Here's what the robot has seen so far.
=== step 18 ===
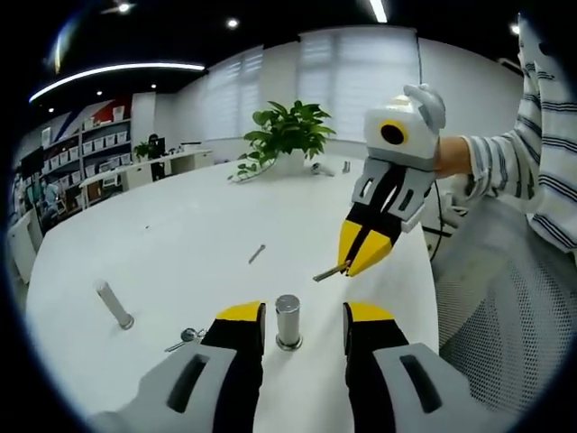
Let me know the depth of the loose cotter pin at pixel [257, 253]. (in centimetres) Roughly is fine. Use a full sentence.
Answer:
The loose cotter pin at pixel [257, 253] lies at roughly 31 cm from the camera.
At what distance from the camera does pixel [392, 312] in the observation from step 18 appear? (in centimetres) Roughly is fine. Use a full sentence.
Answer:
Relative to the camera, pixel [392, 312] in the observation from step 18 sits at a depth of 20 cm.
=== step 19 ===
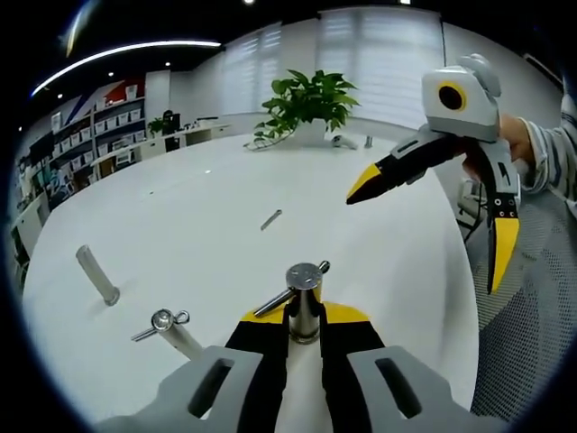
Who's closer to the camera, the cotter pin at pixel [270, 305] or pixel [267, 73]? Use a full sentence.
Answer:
Comparing how far the cotter pin at pixel [270, 305] and pixel [267, 73] are from the camera, the nearer is the cotter pin at pixel [270, 305].
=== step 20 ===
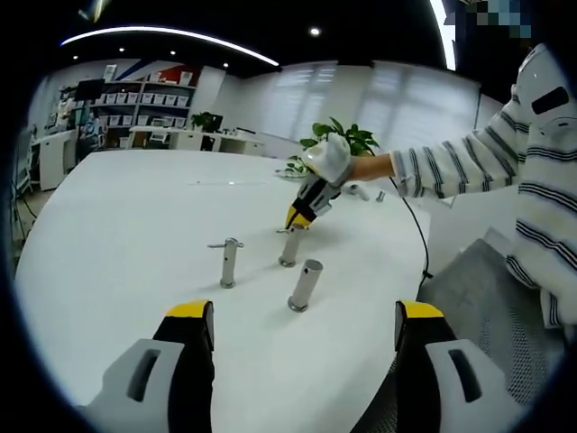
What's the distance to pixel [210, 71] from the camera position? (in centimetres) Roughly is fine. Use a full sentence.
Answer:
Seen from the camera, pixel [210, 71] lies at a depth of 347 cm.
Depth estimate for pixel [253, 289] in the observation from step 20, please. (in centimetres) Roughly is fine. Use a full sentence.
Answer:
Measured from the camera, pixel [253, 289] in the observation from step 20 is 22 cm away.
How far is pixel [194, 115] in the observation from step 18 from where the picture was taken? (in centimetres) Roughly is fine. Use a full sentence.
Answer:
The depth at pixel [194, 115] in the observation from step 18 is 343 cm.
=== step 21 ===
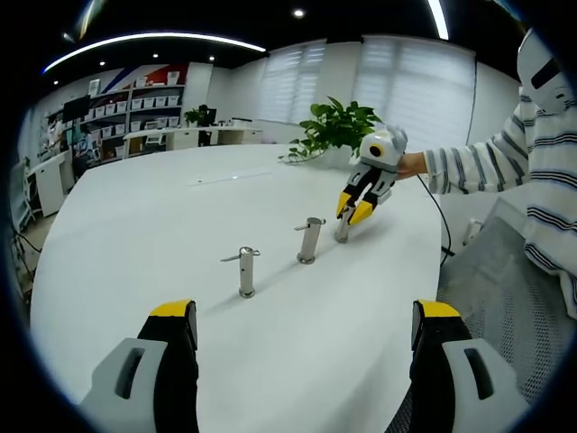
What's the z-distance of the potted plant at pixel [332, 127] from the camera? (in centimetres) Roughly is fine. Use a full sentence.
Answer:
The photo places the potted plant at pixel [332, 127] at a depth of 79 cm.
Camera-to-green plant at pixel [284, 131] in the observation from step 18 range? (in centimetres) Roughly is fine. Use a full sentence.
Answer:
Judging by eye, the green plant at pixel [284, 131] in the observation from step 18 is 73 cm from the camera.
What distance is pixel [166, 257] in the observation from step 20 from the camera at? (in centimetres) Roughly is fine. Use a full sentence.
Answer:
Pixel [166, 257] in the observation from step 20 has a depth from the camera of 21 cm.
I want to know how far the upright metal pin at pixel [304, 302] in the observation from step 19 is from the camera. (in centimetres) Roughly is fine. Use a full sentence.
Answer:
The distance between the lens and the upright metal pin at pixel [304, 302] in the observation from step 19 is 10 cm.
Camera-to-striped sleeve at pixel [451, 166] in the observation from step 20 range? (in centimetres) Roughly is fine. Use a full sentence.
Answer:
In camera coordinates, the striped sleeve at pixel [451, 166] in the observation from step 20 has a depth of 27 cm.
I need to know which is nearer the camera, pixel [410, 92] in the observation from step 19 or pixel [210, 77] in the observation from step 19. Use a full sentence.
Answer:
When pixel [410, 92] in the observation from step 19 and pixel [210, 77] in the observation from step 19 are compared by distance to the camera, the closer is pixel [410, 92] in the observation from step 19.
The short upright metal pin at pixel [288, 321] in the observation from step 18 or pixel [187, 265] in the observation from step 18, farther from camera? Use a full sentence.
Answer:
From the camera's viewpoint, the farther of the short upright metal pin at pixel [288, 321] in the observation from step 18 and pixel [187, 265] in the observation from step 18 is pixel [187, 265] in the observation from step 18.
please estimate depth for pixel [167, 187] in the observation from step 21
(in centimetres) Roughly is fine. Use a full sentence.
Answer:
In camera coordinates, pixel [167, 187] in the observation from step 21 has a depth of 40 cm.
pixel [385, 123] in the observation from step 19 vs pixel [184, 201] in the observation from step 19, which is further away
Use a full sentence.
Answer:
Given pixel [385, 123] in the observation from step 19 and pixel [184, 201] in the observation from step 19, the farther one from the lens is pixel [385, 123] in the observation from step 19.
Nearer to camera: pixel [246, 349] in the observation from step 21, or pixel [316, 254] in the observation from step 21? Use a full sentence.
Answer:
Between pixel [246, 349] in the observation from step 21 and pixel [316, 254] in the observation from step 21, the one closer to the camera is pixel [246, 349] in the observation from step 21.
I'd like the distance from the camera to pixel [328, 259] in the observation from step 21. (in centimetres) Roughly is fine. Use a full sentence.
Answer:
In camera coordinates, pixel [328, 259] in the observation from step 21 has a depth of 29 cm.
